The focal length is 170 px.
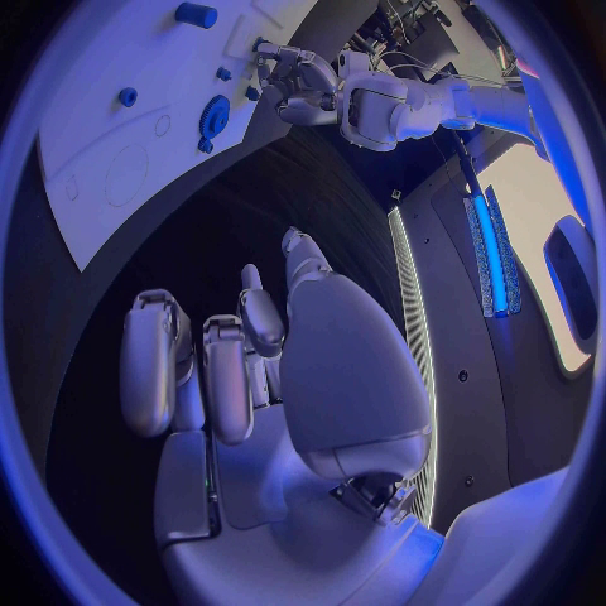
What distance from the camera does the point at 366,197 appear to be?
205.2cm

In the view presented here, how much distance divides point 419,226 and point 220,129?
90.90 inches

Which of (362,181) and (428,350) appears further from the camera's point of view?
(362,181)

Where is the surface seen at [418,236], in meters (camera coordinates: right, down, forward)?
(1.452, -0.642, 1.702)

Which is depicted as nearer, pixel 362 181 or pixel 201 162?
pixel 201 162

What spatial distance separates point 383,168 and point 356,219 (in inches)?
49.41

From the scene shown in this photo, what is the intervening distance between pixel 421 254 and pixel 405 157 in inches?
49.81

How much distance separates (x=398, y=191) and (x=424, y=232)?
36.53 inches

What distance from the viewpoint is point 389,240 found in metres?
1.977

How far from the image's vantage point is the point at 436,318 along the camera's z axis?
1196mm

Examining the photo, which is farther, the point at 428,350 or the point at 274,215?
the point at 428,350

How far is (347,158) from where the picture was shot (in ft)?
6.804

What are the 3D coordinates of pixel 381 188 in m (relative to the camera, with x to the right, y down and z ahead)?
(1.297, -1.422, 2.238)

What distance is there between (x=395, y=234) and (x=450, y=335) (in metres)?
1.450

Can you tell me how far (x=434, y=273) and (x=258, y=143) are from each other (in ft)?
5.693

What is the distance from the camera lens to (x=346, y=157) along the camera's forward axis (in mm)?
2071

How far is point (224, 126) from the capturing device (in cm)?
21.1

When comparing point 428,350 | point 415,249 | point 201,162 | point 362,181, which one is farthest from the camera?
point 362,181

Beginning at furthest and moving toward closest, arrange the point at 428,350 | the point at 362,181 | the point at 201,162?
1. the point at 362,181
2. the point at 428,350
3. the point at 201,162

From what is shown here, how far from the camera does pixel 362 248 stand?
4.491 ft

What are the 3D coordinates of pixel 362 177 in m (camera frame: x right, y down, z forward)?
(0.973, -1.518, 2.201)

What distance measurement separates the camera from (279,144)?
44.38 inches

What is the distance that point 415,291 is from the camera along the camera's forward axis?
148.6cm
